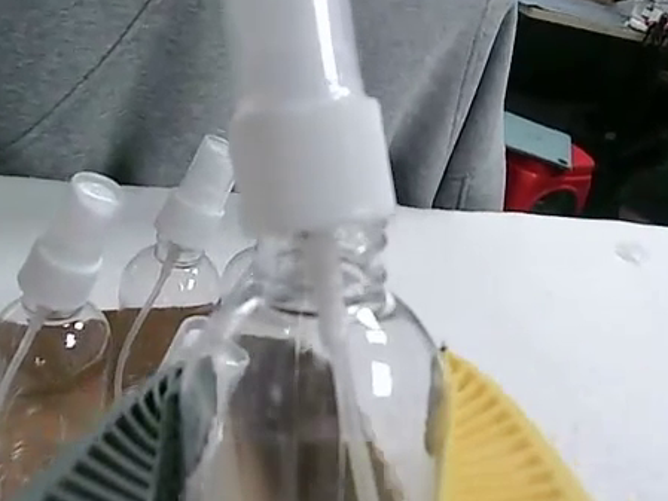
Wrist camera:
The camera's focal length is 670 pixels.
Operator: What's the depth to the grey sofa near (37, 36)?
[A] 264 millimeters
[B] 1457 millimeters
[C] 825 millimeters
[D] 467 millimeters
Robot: D
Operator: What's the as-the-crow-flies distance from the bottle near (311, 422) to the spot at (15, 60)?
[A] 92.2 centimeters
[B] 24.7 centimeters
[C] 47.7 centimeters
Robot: C
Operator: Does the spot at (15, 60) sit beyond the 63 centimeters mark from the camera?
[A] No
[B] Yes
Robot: A
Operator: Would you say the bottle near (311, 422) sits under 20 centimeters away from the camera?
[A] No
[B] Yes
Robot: B
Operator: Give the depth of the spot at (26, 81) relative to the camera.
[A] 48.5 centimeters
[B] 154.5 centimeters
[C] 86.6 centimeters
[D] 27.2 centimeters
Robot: A
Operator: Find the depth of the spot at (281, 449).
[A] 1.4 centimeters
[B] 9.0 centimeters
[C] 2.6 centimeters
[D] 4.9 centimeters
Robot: B
